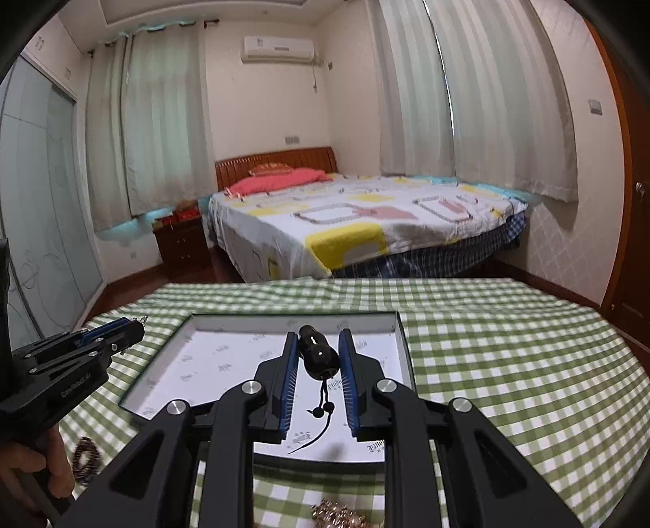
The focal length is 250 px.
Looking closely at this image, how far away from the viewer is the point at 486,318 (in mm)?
318

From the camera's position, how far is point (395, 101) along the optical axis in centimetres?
156.9

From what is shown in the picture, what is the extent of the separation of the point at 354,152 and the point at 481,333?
2533 mm

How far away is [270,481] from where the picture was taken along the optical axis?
16.3 cm

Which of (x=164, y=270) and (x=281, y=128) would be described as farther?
(x=281, y=128)

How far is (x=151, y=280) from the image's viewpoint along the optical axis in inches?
79.26

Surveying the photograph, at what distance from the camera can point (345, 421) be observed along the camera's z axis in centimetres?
21.8

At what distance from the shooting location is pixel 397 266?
648 millimetres

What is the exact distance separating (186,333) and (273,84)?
287.6cm

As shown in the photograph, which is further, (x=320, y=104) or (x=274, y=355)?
(x=320, y=104)

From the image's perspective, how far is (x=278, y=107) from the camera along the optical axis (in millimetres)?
2266

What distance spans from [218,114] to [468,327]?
271.7 cm

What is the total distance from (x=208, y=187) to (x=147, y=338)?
213.3cm

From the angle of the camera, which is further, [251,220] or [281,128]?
[281,128]

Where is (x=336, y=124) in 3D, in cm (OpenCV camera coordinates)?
(23.1, -176.5, 244.9)

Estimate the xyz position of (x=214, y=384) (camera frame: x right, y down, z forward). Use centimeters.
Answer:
(-12.9, 13.4, 27.6)

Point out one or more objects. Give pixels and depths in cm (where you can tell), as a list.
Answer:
- gold chain [337, 516]
- dark bead pendant [318, 355]: 11.1 cm
- dark red bead bracelet [85, 463]

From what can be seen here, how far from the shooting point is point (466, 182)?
1380 millimetres
